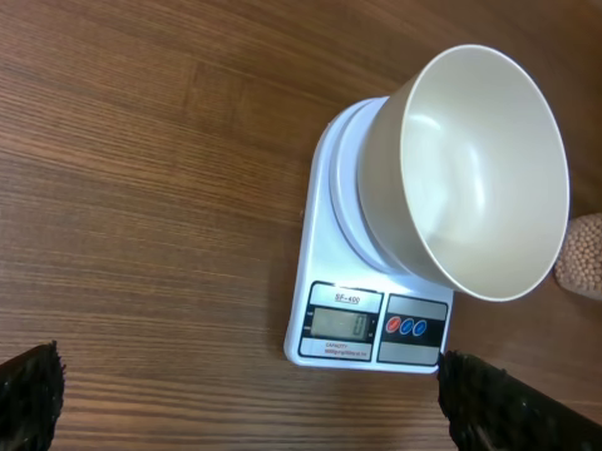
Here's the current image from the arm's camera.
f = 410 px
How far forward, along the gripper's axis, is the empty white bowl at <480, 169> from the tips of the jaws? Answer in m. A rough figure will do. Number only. 0.25
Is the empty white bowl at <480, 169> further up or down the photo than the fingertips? up
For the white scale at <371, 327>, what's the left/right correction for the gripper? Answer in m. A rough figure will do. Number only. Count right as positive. 0.09
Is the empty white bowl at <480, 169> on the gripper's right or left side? right
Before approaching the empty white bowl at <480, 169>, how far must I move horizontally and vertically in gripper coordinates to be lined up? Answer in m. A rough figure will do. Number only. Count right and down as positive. 0.18, 0.03
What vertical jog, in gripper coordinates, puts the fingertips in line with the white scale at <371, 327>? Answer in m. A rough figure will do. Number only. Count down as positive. 0.14
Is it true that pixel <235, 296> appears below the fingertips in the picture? no
